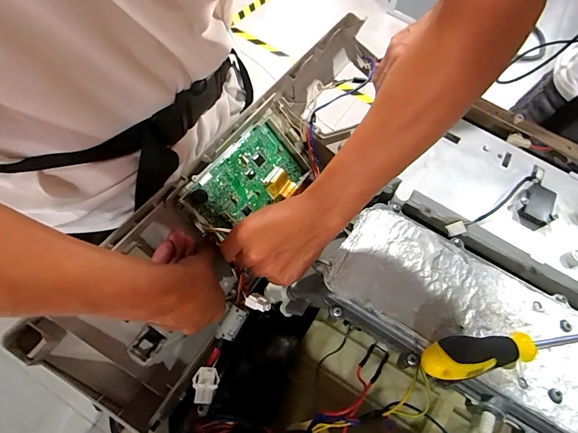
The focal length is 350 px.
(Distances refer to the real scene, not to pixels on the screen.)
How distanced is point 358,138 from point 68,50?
8.10 inches

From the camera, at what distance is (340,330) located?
39.2cm

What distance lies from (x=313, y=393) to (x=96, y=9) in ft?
1.24

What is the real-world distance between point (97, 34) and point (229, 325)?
0.26m

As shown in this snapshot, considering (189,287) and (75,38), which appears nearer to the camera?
(75,38)

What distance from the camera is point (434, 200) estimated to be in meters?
0.41

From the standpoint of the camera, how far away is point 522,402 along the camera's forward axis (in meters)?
0.29

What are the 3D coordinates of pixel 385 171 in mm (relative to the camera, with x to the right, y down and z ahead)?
(81, -38, 290)

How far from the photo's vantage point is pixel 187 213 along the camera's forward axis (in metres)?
0.39

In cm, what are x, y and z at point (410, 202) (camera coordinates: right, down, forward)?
(15.1, -1.8, 42.8)

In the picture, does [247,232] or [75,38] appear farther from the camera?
[247,232]

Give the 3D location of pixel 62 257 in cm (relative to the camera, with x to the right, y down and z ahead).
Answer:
(-12.6, 2.3, 20.1)

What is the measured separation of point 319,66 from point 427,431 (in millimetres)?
486

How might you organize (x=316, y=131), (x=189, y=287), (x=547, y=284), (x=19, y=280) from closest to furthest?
1. (x=19, y=280)
2. (x=189, y=287)
3. (x=547, y=284)
4. (x=316, y=131)

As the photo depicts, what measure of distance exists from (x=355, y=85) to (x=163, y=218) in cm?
32.7

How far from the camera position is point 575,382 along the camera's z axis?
1.007 ft

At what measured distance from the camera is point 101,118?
0.819ft

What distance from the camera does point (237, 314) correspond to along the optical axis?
352mm

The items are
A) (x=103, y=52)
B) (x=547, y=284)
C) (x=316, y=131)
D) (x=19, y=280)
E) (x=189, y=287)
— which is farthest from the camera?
(x=316, y=131)

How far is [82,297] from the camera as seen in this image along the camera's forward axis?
212 millimetres

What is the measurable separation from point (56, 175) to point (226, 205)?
176mm

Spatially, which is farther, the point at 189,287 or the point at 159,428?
the point at 159,428

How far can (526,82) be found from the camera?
69.0 centimetres
